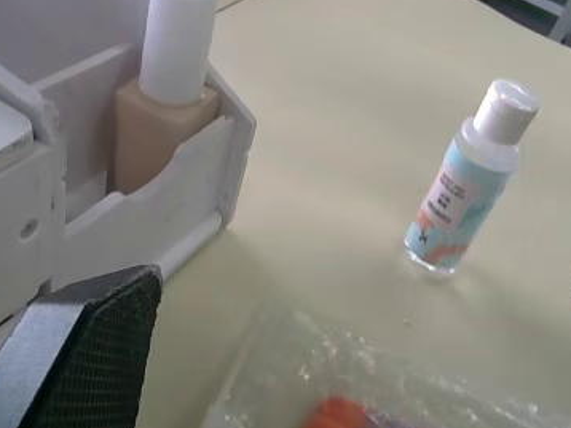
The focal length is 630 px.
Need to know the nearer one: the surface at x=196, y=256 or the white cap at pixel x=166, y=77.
The white cap at pixel x=166, y=77.

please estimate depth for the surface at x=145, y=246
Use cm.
About 25.0 centimeters.

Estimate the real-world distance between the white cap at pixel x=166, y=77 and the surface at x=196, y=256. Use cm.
About 9.1 centimeters.

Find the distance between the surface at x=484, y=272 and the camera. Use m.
About 0.333 meters.

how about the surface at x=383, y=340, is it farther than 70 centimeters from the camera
No.

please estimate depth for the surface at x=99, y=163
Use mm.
About 283 millimeters.

